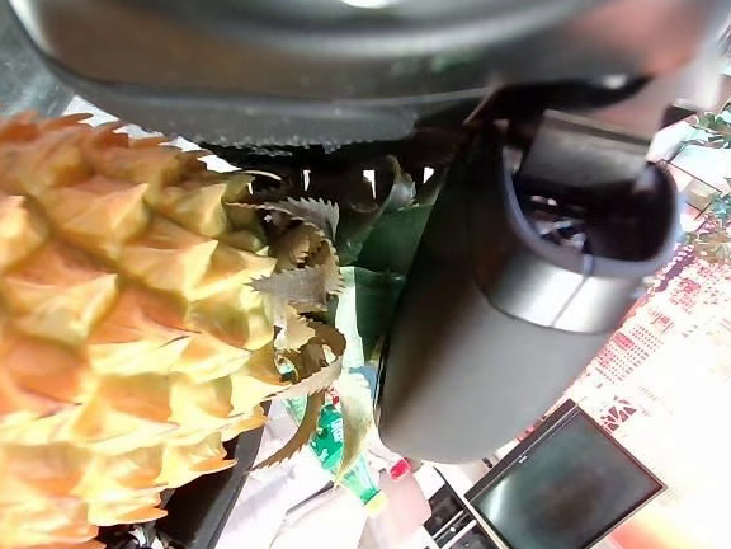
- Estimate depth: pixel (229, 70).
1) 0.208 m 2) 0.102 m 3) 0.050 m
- 3
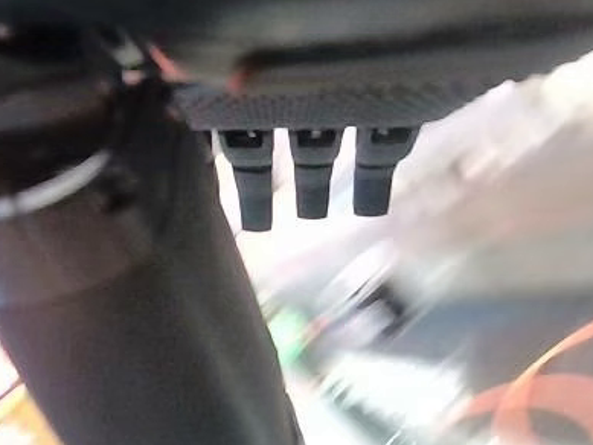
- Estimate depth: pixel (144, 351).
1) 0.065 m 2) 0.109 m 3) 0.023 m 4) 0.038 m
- 1
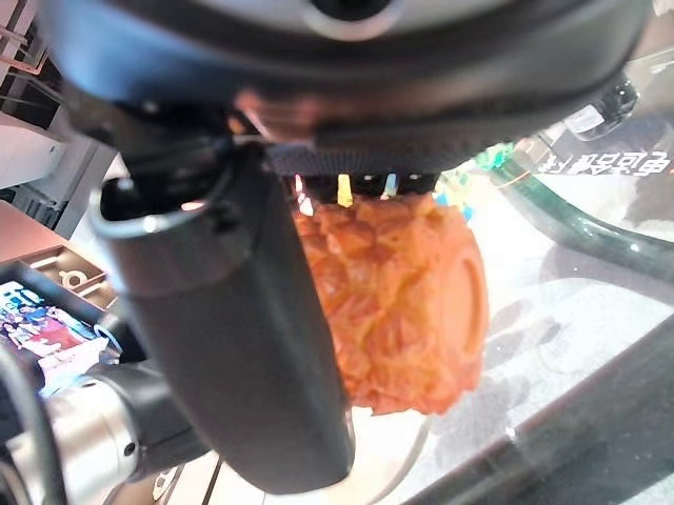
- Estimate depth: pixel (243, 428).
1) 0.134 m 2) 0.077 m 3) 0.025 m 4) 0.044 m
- 2
